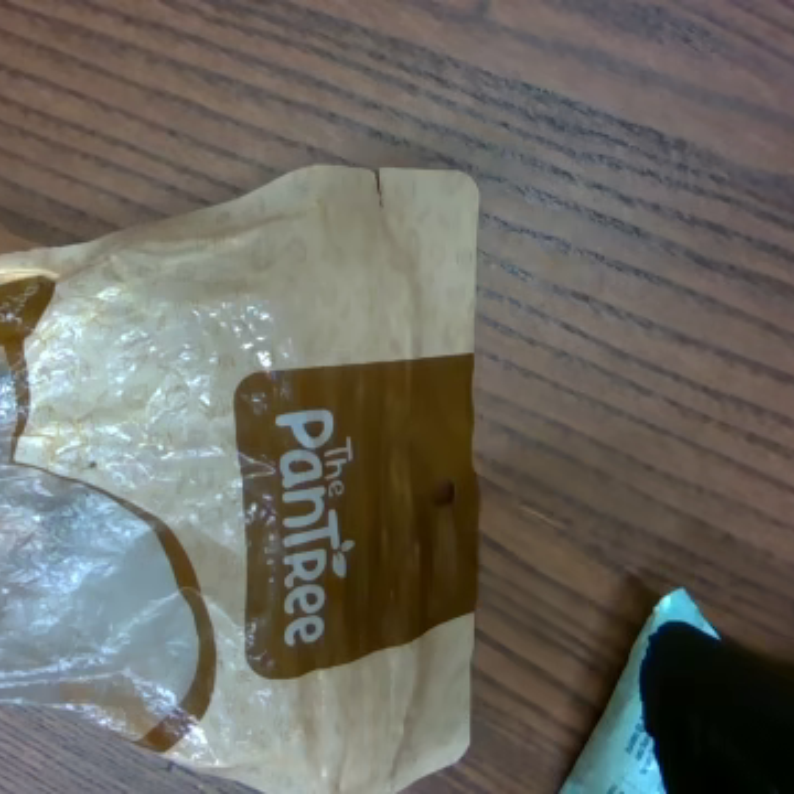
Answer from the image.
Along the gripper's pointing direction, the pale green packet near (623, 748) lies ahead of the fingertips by 5 cm.
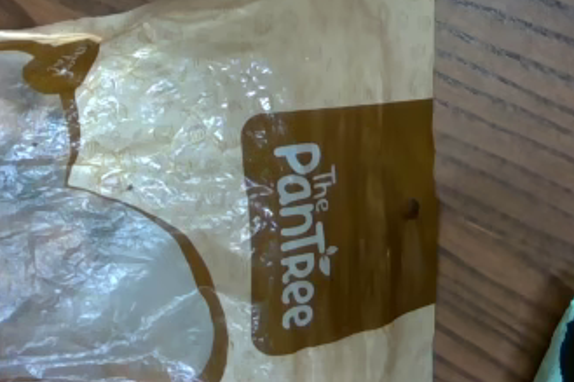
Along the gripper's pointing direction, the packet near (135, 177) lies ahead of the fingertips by 6 cm.
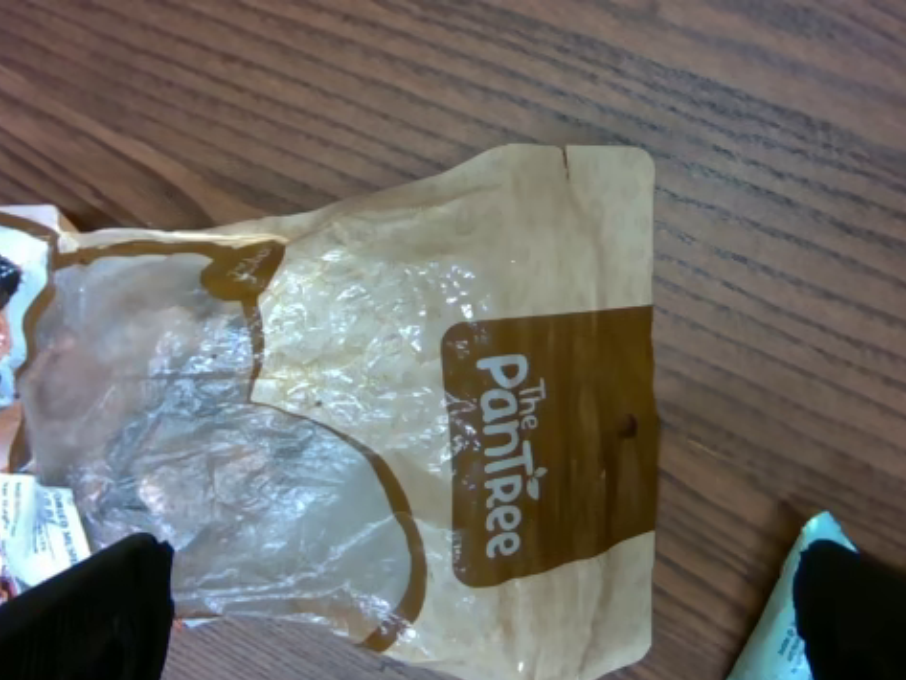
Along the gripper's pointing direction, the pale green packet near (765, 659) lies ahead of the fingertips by 5 cm.
